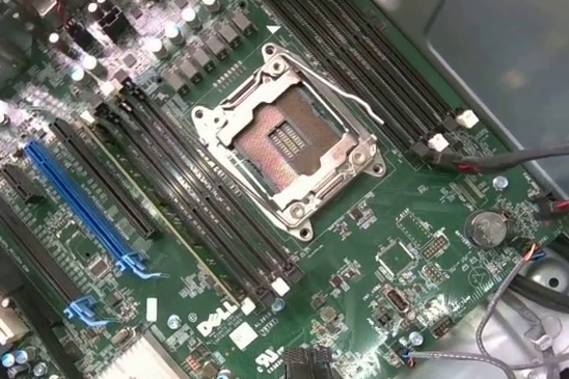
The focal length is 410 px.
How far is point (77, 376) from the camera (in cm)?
24.2
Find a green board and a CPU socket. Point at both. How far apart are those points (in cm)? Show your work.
Green board: at (390, 235), depth ≈ 23.7 cm
CPU socket: at (285, 134), depth ≈ 24.0 cm
Gap across the image ≈ 8.5 cm
Depth gap = 24.0 - 23.7 = 0.3 cm
Total distance = sqrt(gap across the image^2 + depth gap^2) = sqrt(8.5^2 + 0.3^2) = 8.5 cm
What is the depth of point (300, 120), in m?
0.237
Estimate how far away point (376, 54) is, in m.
0.233
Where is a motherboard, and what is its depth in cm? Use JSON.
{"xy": [201, 193], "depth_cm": 24.2}
